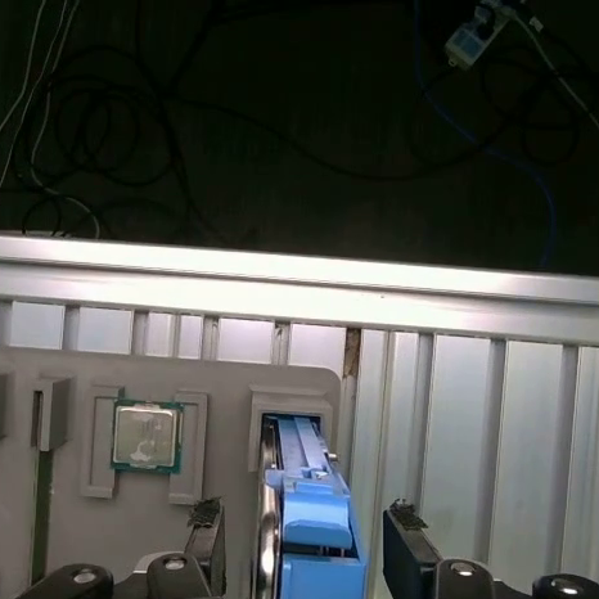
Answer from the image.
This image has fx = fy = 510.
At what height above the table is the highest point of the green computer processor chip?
2.0 centimeters
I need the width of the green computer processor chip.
3.5 centimeters
